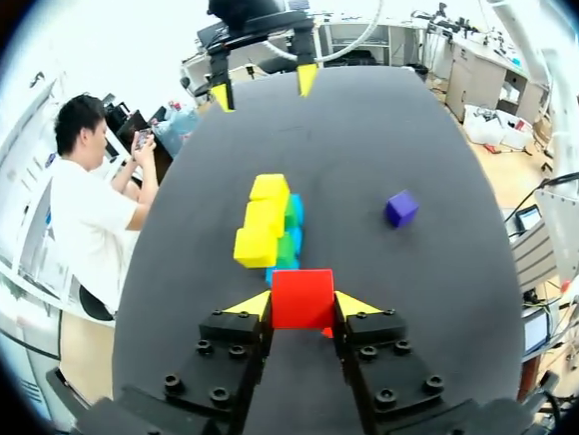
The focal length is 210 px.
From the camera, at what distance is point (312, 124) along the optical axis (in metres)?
0.408

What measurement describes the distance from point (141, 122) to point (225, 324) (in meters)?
1.912

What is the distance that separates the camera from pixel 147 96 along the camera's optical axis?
164.1 cm

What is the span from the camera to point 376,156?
32.4 centimetres

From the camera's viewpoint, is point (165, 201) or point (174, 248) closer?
point (174, 248)

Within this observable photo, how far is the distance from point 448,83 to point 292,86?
6.438 ft

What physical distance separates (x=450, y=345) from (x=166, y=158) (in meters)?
2.164

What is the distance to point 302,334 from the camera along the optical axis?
21.5 centimetres

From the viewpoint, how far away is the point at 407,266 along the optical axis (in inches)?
8.83

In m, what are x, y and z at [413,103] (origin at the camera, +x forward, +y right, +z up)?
(0.388, 0.297, 0.276)

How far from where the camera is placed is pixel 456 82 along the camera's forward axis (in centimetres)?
115.7

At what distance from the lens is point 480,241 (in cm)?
20.5

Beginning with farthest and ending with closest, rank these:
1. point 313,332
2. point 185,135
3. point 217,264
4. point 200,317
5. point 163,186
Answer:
point 185,135, point 163,186, point 217,264, point 200,317, point 313,332

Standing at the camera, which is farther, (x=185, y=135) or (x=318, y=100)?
(x=185, y=135)

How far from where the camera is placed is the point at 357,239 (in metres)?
0.260

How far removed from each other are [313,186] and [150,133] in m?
0.900

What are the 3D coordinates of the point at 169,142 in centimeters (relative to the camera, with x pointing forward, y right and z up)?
(169.8, -117.0, 71.1)
